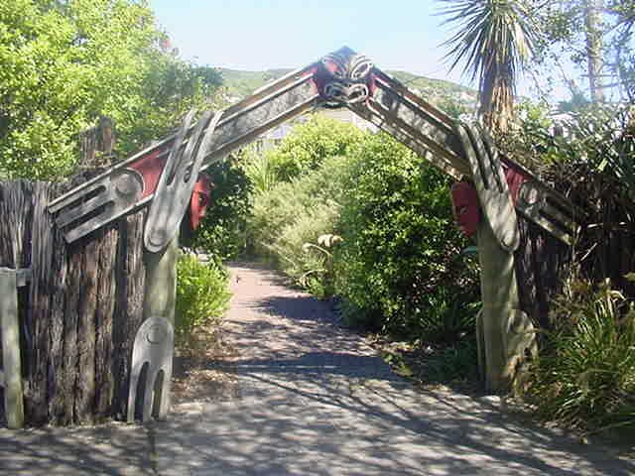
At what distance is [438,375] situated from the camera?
21.6ft

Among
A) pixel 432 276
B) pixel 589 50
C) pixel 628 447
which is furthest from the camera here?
pixel 589 50

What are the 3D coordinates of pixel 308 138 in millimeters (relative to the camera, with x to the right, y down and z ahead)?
(-289, -3060, 20109)

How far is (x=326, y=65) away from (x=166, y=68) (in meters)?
6.01

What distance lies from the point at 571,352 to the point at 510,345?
2.33ft

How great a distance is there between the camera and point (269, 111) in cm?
554

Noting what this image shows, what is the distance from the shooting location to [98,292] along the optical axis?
511 centimetres

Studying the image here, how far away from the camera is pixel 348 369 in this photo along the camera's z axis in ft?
22.9

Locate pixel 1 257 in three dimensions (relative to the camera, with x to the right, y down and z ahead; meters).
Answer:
(-2.49, 0.15, 5.17)

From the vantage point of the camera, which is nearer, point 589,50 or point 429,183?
point 429,183

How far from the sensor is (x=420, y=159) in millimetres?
8375

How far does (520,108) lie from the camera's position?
11984 millimetres

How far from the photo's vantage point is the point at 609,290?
17.8 feet

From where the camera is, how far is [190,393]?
5973 mm

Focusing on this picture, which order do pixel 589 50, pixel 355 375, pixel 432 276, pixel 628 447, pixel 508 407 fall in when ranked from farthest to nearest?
pixel 589 50
pixel 432 276
pixel 355 375
pixel 508 407
pixel 628 447

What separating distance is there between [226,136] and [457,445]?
304 centimetres

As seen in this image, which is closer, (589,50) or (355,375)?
(355,375)

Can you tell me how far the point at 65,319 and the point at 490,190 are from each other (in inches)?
146

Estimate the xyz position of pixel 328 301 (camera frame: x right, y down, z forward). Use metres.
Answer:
(0.20, 1.13, 11.61)

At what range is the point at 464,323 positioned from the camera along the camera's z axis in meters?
7.57

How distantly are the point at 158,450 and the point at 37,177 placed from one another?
939 centimetres

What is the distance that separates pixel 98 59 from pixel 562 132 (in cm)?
1222
